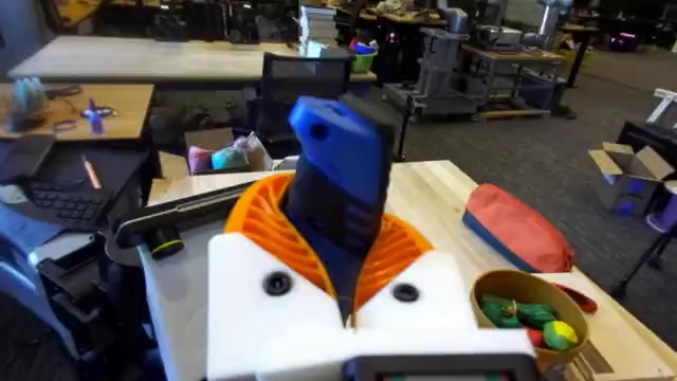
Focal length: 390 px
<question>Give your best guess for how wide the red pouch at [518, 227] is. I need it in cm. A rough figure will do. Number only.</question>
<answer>10</answer>
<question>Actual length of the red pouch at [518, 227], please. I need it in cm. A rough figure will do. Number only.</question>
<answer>23</answer>
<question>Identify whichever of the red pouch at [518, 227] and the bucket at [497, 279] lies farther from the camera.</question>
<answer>red pouch</answer>
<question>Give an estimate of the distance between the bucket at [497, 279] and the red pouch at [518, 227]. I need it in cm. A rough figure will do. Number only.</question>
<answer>20</answer>
